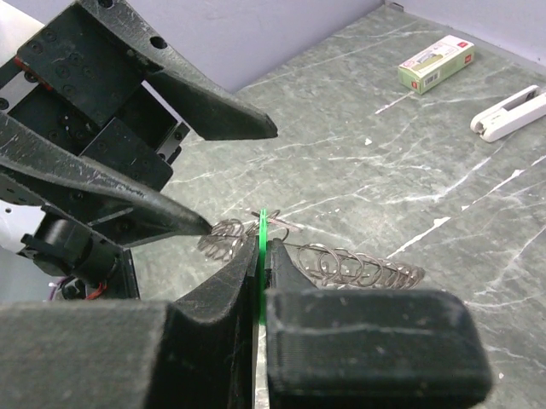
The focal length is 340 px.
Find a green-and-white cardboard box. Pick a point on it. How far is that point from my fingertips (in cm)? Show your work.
Where the fingertips would meet: at (272, 240), depth ~ 14.9 cm
Green-and-white cardboard box: at (435, 64), depth ~ 54.0 cm
Forward = object depth - fingertip depth = 54.0 - 14.9 = 39.1 cm
Right of the fingertips ~ 25.7 cm
Down from the fingertips ~ -24.1 cm
Total distance = sqrt(forward**2 + right**2 + down**2) = sqrt(39.1**2 + 25.7**2 + (-24.1)**2) = 52.6 cm
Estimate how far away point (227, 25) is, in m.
0.668
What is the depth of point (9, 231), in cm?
42.3
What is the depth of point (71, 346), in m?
0.031
